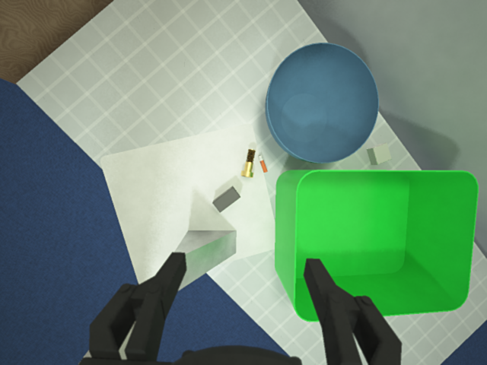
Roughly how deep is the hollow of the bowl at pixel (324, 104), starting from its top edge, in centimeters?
9.3 cm.
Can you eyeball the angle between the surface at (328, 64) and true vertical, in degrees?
25°.
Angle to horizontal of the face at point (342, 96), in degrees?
49°.
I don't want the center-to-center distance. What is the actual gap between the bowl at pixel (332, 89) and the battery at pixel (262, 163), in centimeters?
5.3 cm.
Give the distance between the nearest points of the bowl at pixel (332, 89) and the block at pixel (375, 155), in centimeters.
8.6 cm.
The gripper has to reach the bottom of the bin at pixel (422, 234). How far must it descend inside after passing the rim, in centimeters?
13.2 cm.
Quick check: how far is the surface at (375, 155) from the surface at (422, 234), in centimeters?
23.6 cm.
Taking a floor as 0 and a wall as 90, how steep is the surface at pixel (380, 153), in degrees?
0°.
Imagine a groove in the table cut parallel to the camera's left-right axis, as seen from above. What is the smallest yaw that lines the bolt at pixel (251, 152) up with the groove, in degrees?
79°.
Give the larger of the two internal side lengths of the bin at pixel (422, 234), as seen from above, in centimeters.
37.1 cm.
